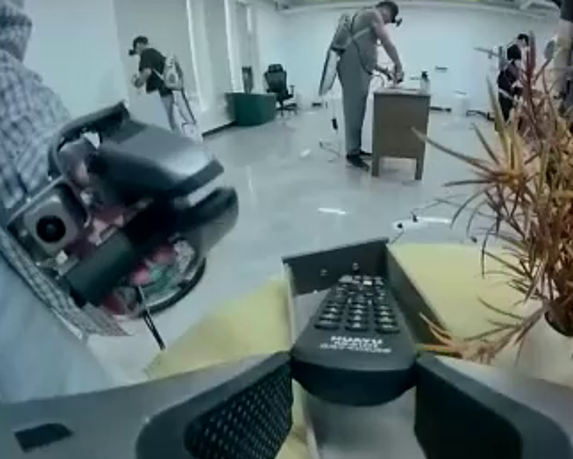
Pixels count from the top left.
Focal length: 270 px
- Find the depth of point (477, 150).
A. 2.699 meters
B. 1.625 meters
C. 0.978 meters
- A
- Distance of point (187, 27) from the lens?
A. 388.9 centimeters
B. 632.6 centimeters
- A
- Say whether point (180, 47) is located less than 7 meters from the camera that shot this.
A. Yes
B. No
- A
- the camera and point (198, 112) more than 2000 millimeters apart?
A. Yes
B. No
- A
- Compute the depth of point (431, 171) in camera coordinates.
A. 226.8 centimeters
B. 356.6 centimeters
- A
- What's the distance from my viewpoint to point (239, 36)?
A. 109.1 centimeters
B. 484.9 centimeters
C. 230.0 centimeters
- B
